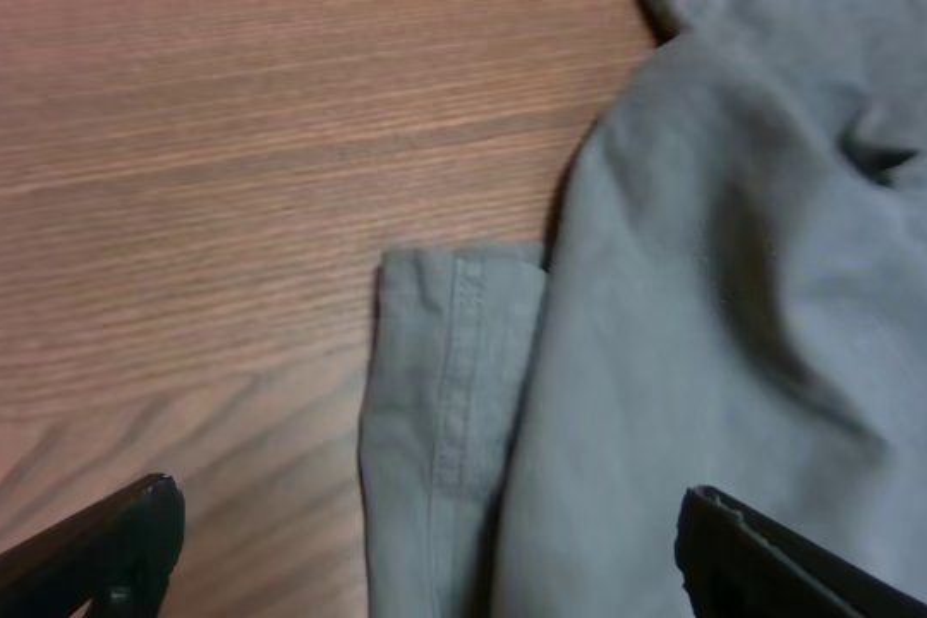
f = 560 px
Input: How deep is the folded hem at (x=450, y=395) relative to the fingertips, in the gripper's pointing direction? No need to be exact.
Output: 0.10 meters
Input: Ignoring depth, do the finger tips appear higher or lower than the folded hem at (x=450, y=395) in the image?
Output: lower
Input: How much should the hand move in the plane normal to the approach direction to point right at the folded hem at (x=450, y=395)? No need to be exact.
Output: right: 0.01 meters and down: 0.04 meters
